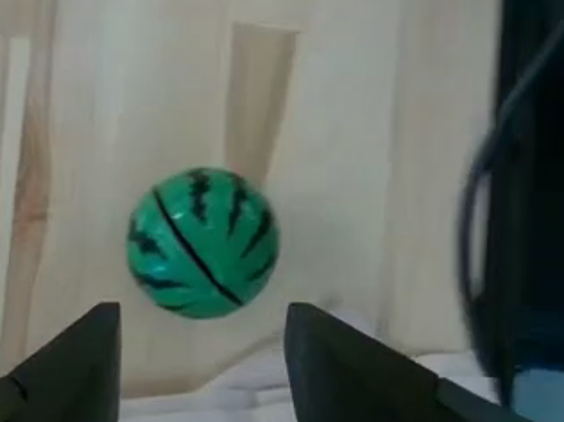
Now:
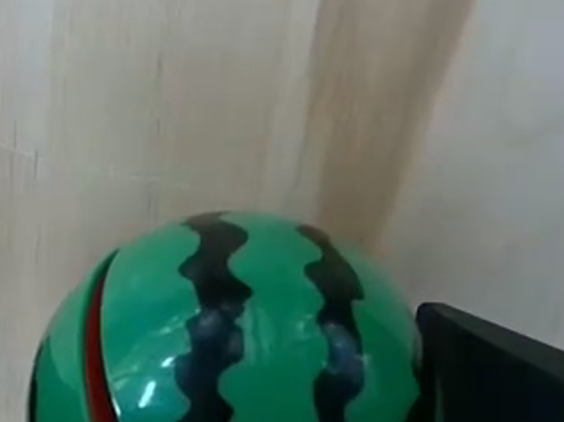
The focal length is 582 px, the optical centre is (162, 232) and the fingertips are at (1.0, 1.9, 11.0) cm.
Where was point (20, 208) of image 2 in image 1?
[102, 185]
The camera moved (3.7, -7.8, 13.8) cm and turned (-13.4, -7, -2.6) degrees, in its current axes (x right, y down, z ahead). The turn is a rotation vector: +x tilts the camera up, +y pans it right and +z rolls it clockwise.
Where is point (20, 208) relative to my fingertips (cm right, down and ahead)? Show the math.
Same point in image 1: (102, 185)
Lens distortion: small
Without the rotation = (102, 185) rotated by (13.4, 7, 2.6) degrees = (178, 42)
Disparity in y = 42 − 208 = -166 px
Pixels from centre = 42 − 232 = -190 px
Depth = (focal length × move down − pixels from centre × move ahead) / disparity = (582 × (-7.8) − (-190) × 13.8) / (-166) = (-4539.6 − (-2622)) / (-166) = -1917.6 / (-166) = 11.6 cm
Right of the camera = (x − centre x) × depth / focal length = (20 − 162) × 11.6 / 582 = -2.8 cm
Down from the camera = (y − centre y) × depth / focal length = (208 − 232) × 11.6 / 582 = -0.5 cm
Offset = (right, down, depth) − fingertips = (-2.8, -0.5, 11.6) − (1.0, 1.9, 11.0) = (-3.8, -2.4, 0.6) cm
Between the fingers? no
